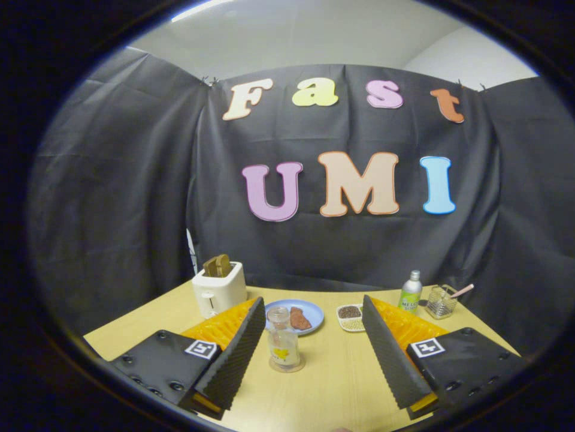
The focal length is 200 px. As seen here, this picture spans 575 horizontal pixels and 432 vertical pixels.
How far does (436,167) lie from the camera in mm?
635

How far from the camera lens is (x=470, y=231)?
1.971ft

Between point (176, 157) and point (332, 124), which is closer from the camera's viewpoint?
point (332, 124)

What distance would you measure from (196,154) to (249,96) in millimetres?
474

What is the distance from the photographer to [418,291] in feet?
1.271

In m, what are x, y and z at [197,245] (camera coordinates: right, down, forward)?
(-0.513, 0.183, 1.020)

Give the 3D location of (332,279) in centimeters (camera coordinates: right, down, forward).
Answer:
(19.7, 33.6, 83.8)

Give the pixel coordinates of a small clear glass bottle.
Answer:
(283, 344)

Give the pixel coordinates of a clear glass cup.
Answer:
(441,302)

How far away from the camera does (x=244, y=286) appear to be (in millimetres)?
659

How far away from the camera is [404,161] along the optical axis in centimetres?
69.2

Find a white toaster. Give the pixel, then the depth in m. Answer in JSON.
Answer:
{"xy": [220, 288], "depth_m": 0.484}

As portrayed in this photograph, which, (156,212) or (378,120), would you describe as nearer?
(378,120)

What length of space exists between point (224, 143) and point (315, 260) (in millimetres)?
815

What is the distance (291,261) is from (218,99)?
115.7 centimetres

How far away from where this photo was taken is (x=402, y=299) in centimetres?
42.4

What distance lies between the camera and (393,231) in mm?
722

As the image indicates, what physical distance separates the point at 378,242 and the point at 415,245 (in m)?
0.167

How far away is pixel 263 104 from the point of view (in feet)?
2.850

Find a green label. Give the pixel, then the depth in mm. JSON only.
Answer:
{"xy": [410, 299], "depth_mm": 395}

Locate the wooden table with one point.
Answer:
(327, 384)

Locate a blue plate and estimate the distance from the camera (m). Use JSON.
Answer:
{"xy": [316, 317], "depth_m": 0.514}
